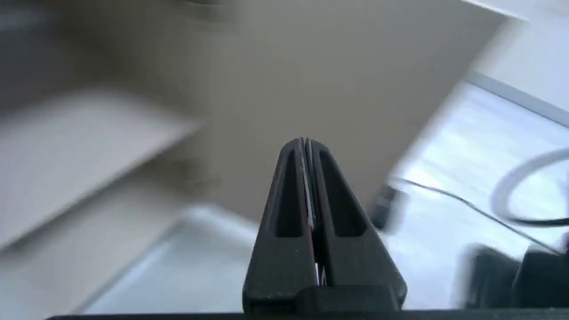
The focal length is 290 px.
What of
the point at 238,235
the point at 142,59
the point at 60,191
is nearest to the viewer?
the point at 60,191

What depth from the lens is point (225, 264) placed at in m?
0.770

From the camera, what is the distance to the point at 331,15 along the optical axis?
1.174 ft

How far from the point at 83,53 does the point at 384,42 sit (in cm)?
59.3

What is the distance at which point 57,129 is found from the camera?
18.16 inches

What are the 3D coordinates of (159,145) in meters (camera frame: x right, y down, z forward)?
(-0.215, -0.033, 0.504)

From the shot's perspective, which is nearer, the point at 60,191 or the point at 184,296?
the point at 60,191

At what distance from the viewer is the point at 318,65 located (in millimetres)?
408

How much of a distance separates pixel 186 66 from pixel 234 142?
167 mm

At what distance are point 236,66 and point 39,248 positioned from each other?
0.537 m

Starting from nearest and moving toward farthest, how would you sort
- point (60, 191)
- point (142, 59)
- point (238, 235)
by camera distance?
point (60, 191) → point (142, 59) → point (238, 235)

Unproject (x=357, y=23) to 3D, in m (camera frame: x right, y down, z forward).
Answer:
(0.093, -0.175, 0.356)

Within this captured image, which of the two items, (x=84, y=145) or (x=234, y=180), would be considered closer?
(x=84, y=145)

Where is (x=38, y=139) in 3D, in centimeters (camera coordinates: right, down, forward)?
(-37.4, -3.9, 43.8)

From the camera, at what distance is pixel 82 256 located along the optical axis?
59.7 centimetres

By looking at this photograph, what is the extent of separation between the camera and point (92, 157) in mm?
448

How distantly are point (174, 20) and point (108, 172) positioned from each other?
0.862 ft

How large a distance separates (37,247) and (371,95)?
68.9 cm

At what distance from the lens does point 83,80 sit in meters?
0.548

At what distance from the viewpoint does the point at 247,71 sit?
0.462 meters

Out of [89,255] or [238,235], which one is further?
[238,235]

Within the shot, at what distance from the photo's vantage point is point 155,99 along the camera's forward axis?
1.876 feet

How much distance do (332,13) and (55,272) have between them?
0.679 meters
